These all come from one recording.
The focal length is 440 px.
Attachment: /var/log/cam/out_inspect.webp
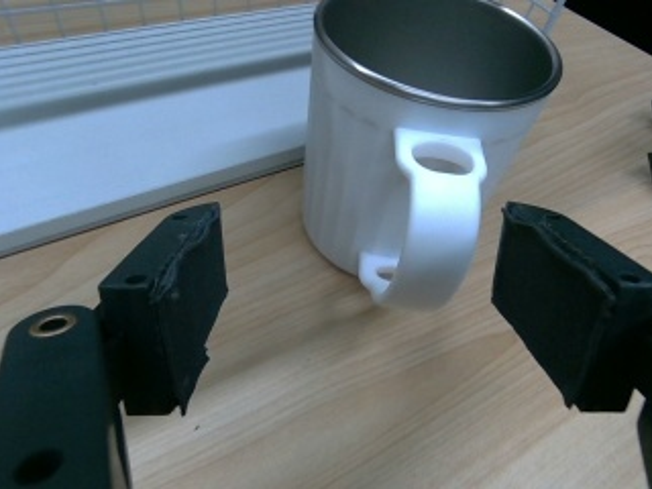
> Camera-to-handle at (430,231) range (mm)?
126 mm.
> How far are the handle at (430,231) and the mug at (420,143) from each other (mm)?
29 mm.
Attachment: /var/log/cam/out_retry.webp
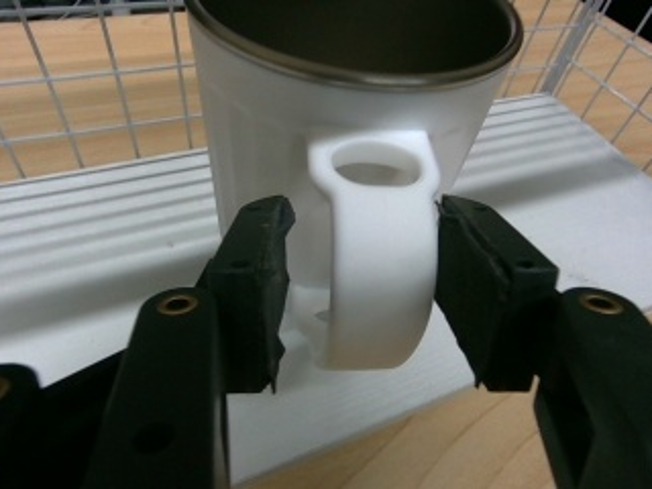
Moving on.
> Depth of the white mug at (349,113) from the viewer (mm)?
93 mm.
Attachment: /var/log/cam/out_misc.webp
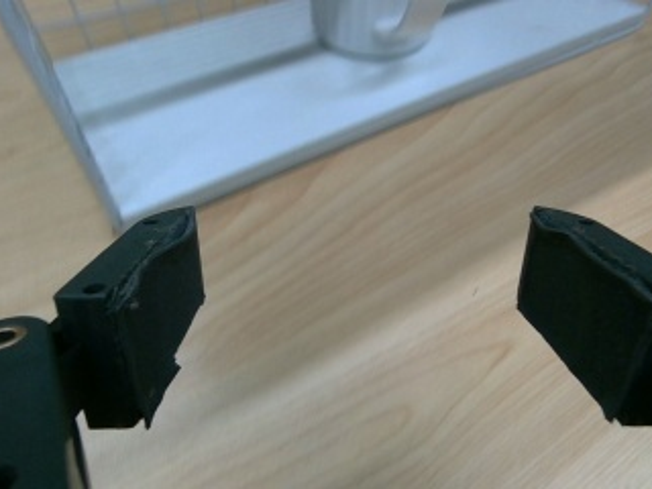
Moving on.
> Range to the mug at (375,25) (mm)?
259 mm.
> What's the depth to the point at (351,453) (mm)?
151 mm.
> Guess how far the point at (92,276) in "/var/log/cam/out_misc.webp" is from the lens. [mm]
75 mm.
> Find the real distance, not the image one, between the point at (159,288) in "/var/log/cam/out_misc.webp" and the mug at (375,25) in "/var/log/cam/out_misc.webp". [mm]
231 mm.
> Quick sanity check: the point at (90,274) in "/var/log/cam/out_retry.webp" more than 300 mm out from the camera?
No.
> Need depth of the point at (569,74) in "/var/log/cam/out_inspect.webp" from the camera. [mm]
361 mm.
